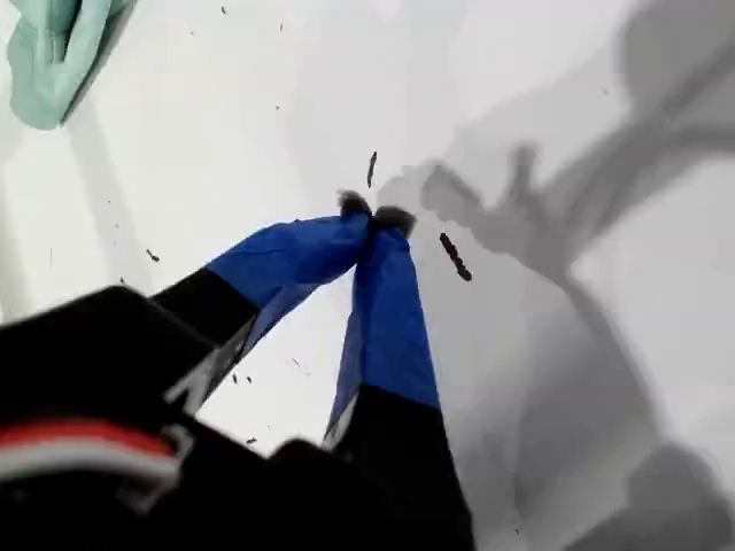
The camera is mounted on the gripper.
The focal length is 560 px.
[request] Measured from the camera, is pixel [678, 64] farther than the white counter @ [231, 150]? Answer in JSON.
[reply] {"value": false}
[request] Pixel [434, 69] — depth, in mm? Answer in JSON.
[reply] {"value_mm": 181}
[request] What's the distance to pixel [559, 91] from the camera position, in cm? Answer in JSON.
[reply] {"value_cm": 15.8}
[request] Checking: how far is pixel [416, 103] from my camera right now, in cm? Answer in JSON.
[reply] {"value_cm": 18.7}
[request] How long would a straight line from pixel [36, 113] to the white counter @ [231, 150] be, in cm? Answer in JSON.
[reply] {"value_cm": 18.3}
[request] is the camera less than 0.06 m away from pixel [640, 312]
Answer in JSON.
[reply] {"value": false}
